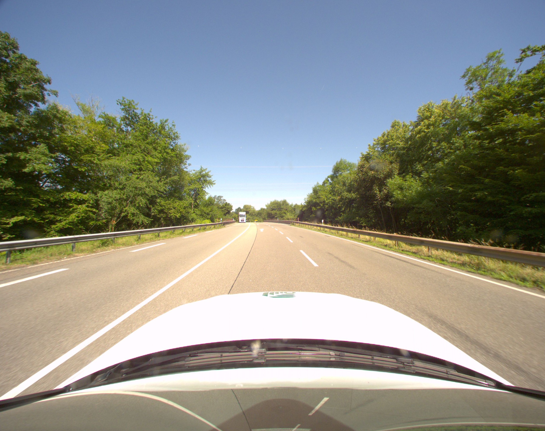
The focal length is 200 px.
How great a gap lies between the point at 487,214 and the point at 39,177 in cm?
2890

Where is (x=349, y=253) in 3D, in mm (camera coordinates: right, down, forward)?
(2918, 1548, 8125)

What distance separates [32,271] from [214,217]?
36.1 metres

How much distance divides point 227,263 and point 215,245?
4565 millimetres

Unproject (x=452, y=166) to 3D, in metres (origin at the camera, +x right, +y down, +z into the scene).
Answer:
(9.39, -2.50, 10.88)

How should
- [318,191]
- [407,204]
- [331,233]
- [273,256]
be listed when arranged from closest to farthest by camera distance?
[273,256] < [407,204] < [331,233] < [318,191]

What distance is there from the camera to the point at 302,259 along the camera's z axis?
7.14 m

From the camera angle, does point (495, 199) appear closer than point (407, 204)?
Yes

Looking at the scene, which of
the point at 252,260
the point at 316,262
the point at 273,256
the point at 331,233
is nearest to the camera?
the point at 316,262

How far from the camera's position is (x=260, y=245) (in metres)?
10.9

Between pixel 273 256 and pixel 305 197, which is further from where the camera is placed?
pixel 305 197

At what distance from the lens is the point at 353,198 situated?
24.3m

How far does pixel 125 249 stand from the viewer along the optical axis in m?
9.75

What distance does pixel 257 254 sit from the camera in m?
8.15

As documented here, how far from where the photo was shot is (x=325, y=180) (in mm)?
43961

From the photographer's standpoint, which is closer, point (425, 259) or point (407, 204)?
point (425, 259)

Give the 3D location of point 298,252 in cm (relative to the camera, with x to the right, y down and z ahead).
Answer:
(93, 158, 868)

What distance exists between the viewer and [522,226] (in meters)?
7.89

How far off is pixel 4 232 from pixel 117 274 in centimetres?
1223

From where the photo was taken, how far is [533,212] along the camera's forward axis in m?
7.19

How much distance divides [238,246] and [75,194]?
15308 millimetres

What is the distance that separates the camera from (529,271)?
199 inches

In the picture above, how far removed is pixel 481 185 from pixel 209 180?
42.7 meters
